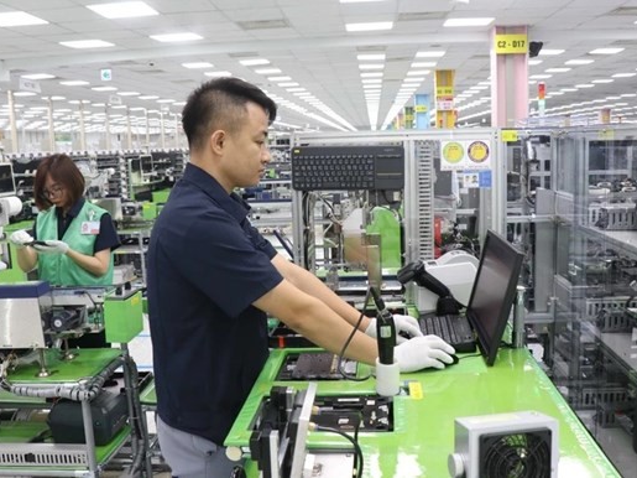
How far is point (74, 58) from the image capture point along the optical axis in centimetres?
998

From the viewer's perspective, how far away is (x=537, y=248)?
4.22m

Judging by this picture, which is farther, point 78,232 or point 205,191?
point 78,232

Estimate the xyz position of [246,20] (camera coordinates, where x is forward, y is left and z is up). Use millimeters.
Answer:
(7915, 940, 2866)

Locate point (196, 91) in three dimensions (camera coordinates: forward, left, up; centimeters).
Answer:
(178, 36, 43)

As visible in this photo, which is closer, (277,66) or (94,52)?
(94,52)

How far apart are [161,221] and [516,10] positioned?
7.41 metres

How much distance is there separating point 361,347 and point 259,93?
794mm

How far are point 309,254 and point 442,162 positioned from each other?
793 mm

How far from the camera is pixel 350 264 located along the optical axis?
3.23m

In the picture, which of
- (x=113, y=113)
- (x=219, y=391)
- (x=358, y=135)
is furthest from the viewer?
(x=113, y=113)

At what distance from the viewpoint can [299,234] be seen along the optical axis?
2985mm

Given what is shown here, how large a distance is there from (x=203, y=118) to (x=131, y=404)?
1878mm

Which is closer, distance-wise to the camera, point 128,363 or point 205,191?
point 205,191

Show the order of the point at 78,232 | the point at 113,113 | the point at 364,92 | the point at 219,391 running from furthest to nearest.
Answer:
the point at 113,113 > the point at 364,92 > the point at 78,232 > the point at 219,391

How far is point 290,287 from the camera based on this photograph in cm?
161

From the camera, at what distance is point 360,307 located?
2.70m

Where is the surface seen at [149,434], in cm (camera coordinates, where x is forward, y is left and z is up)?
(348, 97, -112)

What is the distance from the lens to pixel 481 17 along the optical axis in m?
8.19

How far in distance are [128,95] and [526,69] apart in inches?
421

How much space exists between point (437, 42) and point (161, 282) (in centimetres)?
874

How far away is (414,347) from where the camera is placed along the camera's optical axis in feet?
6.06

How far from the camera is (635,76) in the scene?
569 inches
